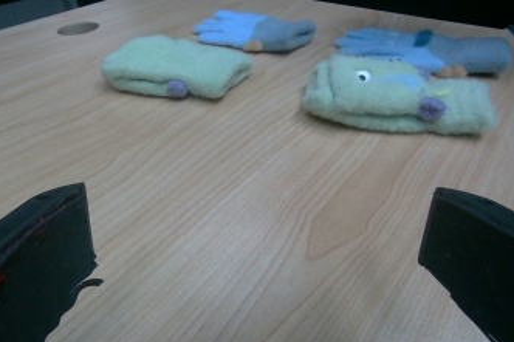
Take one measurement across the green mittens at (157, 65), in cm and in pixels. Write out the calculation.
Actual size ≈ 11.9 cm
Edges: (101, 64), (249, 69)
Apparent size = √((249 - 101)² + (69 - 64)²) = 148 px
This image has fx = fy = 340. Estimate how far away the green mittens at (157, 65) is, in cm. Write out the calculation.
Depth = focal length · actual size / apparent size = 340 · 11.9 / 148 = 27.3 cm
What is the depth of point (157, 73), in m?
0.26
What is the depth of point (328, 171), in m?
0.19
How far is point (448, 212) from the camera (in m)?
0.08
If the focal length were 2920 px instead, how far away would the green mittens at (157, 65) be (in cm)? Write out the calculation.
Depth = focal length · actual size / apparent size = 2920 · 11.9 / 148 = 234.8 cm
